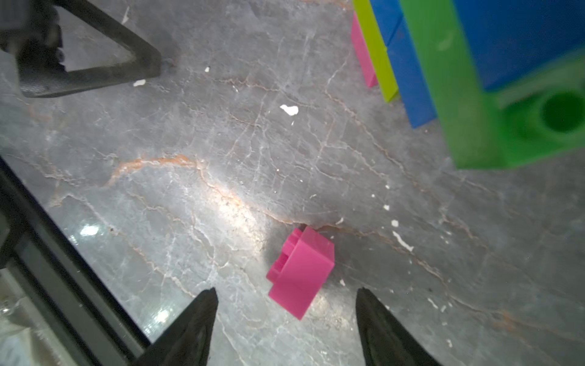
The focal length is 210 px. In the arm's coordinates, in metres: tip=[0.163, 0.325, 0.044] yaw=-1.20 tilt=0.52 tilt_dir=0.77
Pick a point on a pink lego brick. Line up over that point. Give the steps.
Pink lego brick: pixel (301, 268)
Going straight down, the gripper lands at: (290, 295)
Offset right in the image ≈ 0.005 m
Offset up in the image ≈ 0.012 m
Image right, in the arm's axes = (cos(yaw), sin(yaw)) = (cos(-1.20), sin(-1.20)) = (0.362, -0.932)
Image up, in the arm's axes = (-sin(yaw), cos(yaw)) = (0.932, 0.362)
Move = offset right × image right + offset up × image up = 0.005 × (0.362, -0.932) + 0.012 × (0.932, 0.362) = (0.013, 0.000) m
New position = tip + move = (0.163, 0.325) + (0.013, 0.000) = (0.176, 0.325) m
Distance to move = √(0.013² + 0.000²) = 0.013 m
Lined up to begin with (within 0.02 m)? 0.013 < 0.02, so yes
